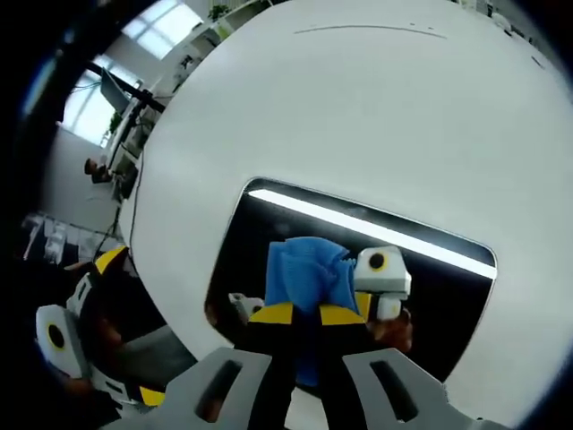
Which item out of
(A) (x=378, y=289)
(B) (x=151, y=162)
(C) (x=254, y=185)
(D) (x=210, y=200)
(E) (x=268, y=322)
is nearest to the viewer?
(E) (x=268, y=322)

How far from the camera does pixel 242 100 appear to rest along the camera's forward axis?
0.232 meters

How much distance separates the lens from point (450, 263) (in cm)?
9.4

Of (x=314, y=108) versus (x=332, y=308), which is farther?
(x=314, y=108)

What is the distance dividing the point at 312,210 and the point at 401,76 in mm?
183

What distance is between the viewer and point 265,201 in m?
0.163

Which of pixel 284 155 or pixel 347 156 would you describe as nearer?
pixel 347 156

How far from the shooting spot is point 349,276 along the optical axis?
0.347 ft

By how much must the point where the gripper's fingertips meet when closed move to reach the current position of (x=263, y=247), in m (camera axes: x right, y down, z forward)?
(-0.039, -0.031, 0.026)

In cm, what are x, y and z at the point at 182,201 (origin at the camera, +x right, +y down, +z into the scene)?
(-16.3, -2.4, 23.1)

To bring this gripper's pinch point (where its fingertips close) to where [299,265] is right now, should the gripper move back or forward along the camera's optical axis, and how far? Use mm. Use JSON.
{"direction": "back", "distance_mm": 24}

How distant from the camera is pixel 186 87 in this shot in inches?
16.22

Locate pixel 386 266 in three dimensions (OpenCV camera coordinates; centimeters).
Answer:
(5.6, 3.1, 10.8)

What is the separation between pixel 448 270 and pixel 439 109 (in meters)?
0.145

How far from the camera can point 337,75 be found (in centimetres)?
17.4

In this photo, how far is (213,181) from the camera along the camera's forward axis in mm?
209

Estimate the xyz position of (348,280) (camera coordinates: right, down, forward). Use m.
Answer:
(0.030, 0.037, 0.105)

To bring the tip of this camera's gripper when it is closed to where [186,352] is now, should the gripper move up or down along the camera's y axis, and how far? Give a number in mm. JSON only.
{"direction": "down", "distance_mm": 133}

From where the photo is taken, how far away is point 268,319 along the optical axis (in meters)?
0.083

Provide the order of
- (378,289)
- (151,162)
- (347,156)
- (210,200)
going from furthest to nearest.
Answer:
1. (151,162)
2. (210,200)
3. (347,156)
4. (378,289)

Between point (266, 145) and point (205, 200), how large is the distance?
0.097 m

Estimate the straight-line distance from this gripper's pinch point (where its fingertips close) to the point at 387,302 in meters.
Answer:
0.052

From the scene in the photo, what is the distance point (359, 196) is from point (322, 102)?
11.3 cm

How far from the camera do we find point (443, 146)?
0.375ft

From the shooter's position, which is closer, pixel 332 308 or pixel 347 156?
pixel 332 308

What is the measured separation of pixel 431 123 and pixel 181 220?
0.309 meters

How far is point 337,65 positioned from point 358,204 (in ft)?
0.627
